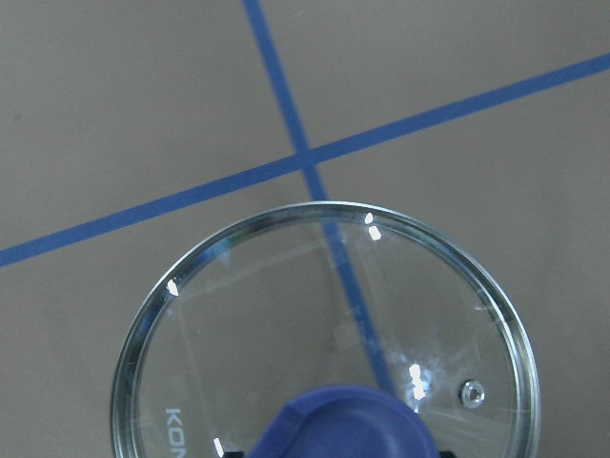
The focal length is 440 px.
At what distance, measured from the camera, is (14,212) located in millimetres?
282

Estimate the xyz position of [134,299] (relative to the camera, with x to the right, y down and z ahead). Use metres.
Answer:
(-0.109, 0.044, 0.285)

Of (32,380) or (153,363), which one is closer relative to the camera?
(153,363)

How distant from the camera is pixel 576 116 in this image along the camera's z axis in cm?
28.5

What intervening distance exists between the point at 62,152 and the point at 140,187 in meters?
0.054

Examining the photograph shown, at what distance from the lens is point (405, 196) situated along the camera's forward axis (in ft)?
0.935

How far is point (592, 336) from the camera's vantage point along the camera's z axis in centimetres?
28.9

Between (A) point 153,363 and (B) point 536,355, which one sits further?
(B) point 536,355

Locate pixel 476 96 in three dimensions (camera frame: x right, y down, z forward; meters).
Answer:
(0.110, -0.086, 0.284)

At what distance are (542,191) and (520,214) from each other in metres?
0.021

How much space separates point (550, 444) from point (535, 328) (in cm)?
7.8

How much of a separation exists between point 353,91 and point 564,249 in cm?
17.1

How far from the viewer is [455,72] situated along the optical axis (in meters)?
0.284

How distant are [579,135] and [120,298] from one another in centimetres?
31.4

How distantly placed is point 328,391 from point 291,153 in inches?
6.61

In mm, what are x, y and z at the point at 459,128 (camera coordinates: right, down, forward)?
(100, -66, 285)

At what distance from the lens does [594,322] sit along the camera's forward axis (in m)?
0.288

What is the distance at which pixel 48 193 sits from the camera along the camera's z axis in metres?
0.282

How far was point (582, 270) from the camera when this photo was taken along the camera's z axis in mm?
288

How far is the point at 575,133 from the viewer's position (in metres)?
0.286

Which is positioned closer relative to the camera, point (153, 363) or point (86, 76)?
point (153, 363)
